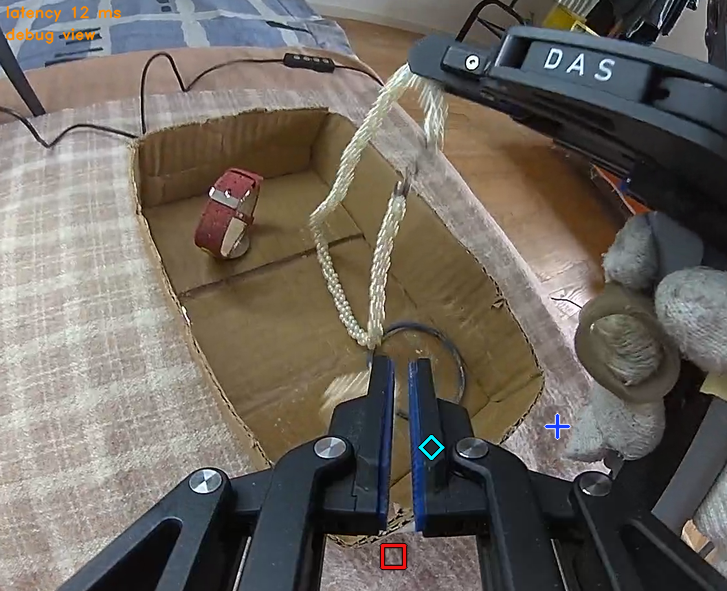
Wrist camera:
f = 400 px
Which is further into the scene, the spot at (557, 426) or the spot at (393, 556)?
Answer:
The spot at (557, 426) is the farther one.
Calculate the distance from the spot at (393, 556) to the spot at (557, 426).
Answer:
Roughly 17.5 cm.
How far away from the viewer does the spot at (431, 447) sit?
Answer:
8.2 cm, roughly.
